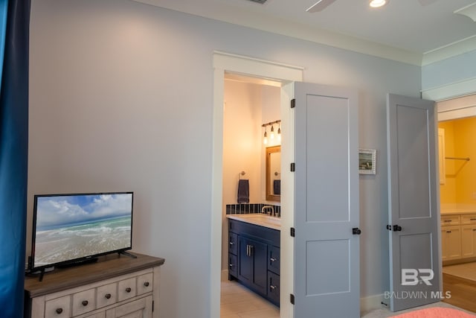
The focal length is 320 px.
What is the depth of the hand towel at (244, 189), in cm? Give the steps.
Edges: (243, 179), (243, 203)
Physical span ~ 34.4 cm
Span in the image = 203 - 179 = 24 px
Distance from the camera = focal length * physical span / span in the image = 320 * 34.4 / 24 = 458.7 cm
